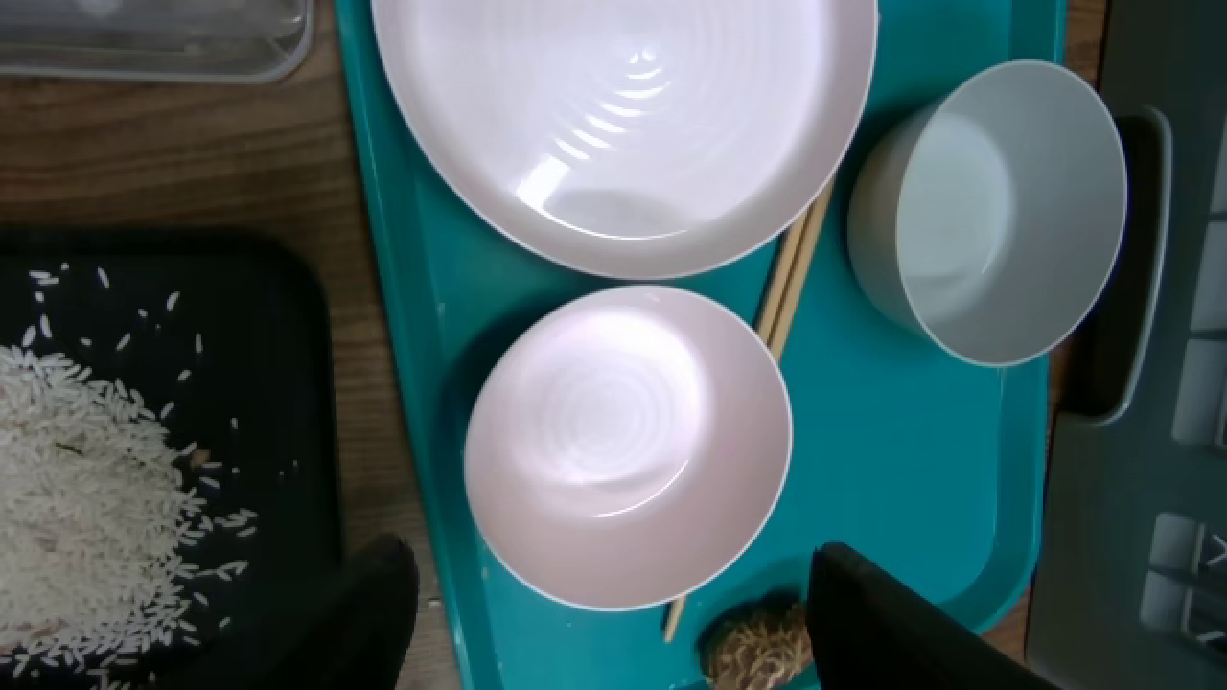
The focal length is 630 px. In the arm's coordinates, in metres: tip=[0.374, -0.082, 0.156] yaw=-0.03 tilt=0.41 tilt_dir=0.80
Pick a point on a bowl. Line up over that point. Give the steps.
Bowl: pixel (627, 443)
Spot straight below the gripper: (507, 381)
Offset right in the picture: about 0.051 m
Offset up in the picture: about -0.032 m
Picture right, in the arm's axes = (cos(yaw), sin(yaw)) = (cos(-0.03), sin(-0.03)) = (1.000, -0.030)
Picture up, in the arm's axes = (-sin(yaw), cos(yaw)) = (0.030, 1.000)
Move = offset right * picture right + offset up * picture up = 0.051 * (1.000, -0.030) + (-0.032) * (0.030, 1.000) = (0.050, -0.034) m
New position = tip + move = (0.374, -0.082) + (0.050, -0.034) = (0.424, -0.116) m
Distance to move = sqrt(0.050^2 + (-0.034)^2) = 0.060 m
Lined up before moving (within 0.02 m)? 0.060 >= 0.02, so no
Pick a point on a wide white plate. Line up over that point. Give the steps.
Wide white plate: pixel (633, 125)
Spot straight below the gripper: (507, 381)
Offset right in the picture: about 0.051 m
Offset up in the picture: about 0.095 m
Picture right, in the arm's axes = (cos(yaw), sin(yaw)) = (cos(-0.03), sin(-0.03)) = (1.000, -0.030)
Picture up, in the arm's axes = (-sin(yaw), cos(yaw)) = (0.030, 1.000)
Move = offset right * picture right + offset up * picture up = 0.051 * (1.000, -0.030) + 0.095 * (0.030, 1.000) = (0.054, 0.093) m
New position = tip + move = (0.374, -0.082) + (0.054, 0.093) = (0.428, 0.011) m
Distance to move = sqrt(0.054^2 + 0.093^2) = 0.108 m
Lined up before moving (within 0.02 m)? 0.108 >= 0.02, so no
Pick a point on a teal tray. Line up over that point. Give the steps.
Teal tray: pixel (917, 459)
Spot straight below the gripper: (507, 381)
Offset right in the picture: about 0.207 m
Offset up in the picture: about -0.056 m
Picture right, in the arm's axes = (cos(yaw), sin(yaw)) = (cos(-0.03), sin(-0.03)) = (1.000, -0.030)
Picture up, in the arm's axes = (-sin(yaw), cos(yaw)) = (0.030, 1.000)
Move = offset right * picture right + offset up * picture up = 0.207 * (1.000, -0.030) + (-0.056) * (0.030, 1.000) = (0.205, -0.062) m
New position = tip + move = (0.374, -0.082) + (0.205, -0.062) = (0.579, -0.144) m
Distance to move = sqrt(0.205^2 + (-0.062)^2) = 0.214 m
Lined up before moving (within 0.02 m)? 0.214 >= 0.02, so no
